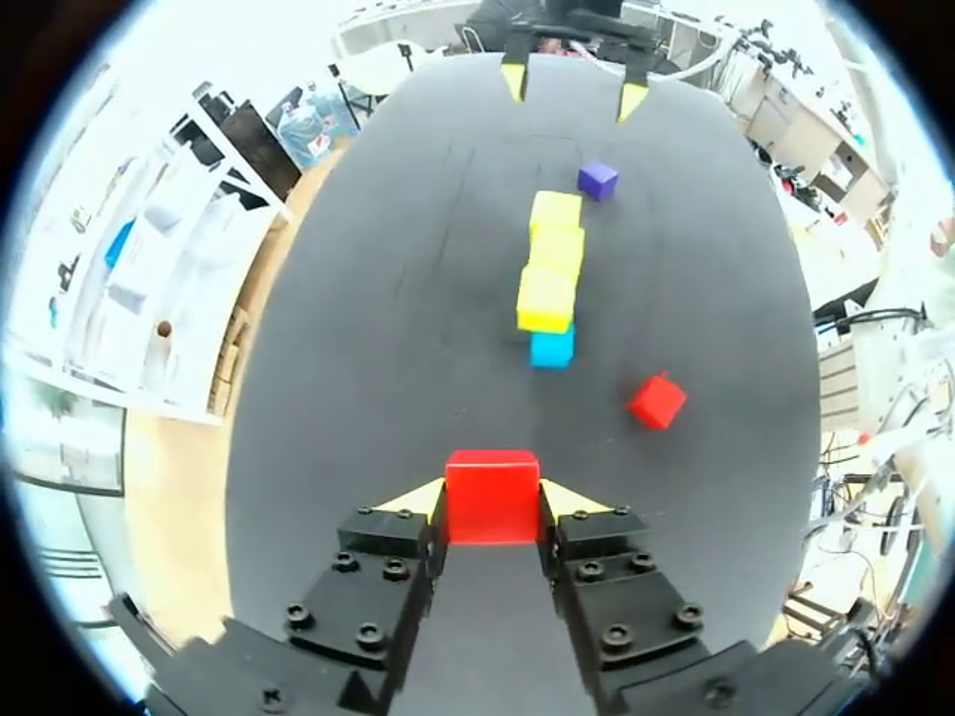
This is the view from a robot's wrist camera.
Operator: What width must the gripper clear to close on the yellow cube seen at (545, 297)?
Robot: Around 3.3 centimetres across.
